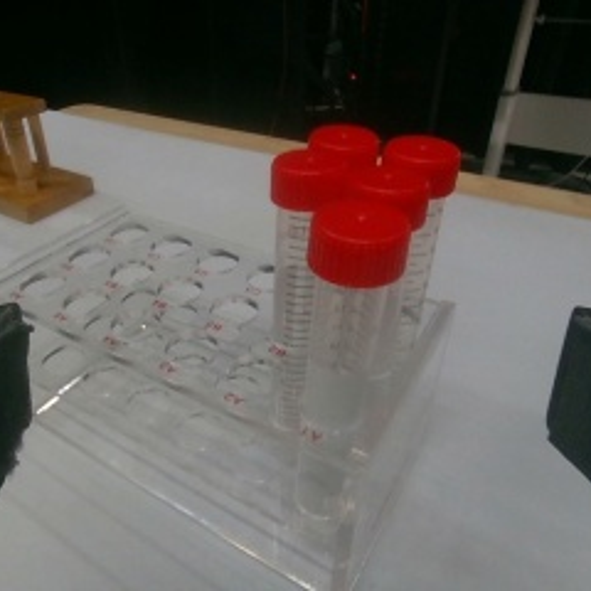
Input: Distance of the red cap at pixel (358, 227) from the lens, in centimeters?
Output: approximately 11.1 centimeters
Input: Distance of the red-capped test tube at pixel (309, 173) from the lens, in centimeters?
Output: approximately 13.5 centimeters
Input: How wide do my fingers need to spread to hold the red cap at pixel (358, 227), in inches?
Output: approximately 0.8 inches
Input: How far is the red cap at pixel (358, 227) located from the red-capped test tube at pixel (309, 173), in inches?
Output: approximately 1.2 inches
